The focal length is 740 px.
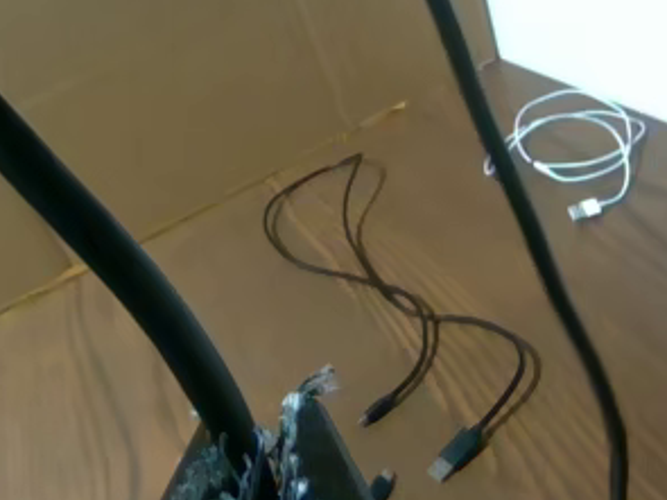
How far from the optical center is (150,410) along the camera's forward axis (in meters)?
0.649

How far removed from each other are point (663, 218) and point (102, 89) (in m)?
0.572

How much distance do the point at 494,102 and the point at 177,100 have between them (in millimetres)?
371

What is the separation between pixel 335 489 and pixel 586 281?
56.9cm

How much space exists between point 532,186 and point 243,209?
33.2cm

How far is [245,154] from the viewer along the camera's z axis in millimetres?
894

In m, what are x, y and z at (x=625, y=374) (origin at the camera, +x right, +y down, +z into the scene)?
(0.196, 0.084, 0.527)

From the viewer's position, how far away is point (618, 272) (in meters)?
0.603

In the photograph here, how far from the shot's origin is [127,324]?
0.761m

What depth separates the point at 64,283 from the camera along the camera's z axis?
875 mm

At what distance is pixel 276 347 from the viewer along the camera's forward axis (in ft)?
2.170

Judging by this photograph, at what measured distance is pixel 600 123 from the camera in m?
0.769

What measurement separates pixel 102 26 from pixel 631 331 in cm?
58.8

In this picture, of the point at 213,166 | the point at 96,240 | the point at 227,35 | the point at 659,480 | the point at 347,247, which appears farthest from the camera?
the point at 213,166

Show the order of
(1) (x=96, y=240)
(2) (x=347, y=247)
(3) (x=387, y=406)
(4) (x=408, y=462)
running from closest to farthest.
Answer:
(1) (x=96, y=240), (4) (x=408, y=462), (3) (x=387, y=406), (2) (x=347, y=247)

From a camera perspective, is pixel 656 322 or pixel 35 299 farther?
pixel 35 299

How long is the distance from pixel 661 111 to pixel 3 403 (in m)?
0.712

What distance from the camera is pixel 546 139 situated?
78.0cm

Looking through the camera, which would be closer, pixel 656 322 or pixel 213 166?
pixel 656 322

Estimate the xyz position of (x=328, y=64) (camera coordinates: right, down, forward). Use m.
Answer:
(-0.007, -0.225, 0.884)

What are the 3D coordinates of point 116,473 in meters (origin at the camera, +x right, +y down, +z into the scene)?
(-0.180, 0.185, 0.599)

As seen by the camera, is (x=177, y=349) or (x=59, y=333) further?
(x=59, y=333)

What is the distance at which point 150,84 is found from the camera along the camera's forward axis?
810 millimetres
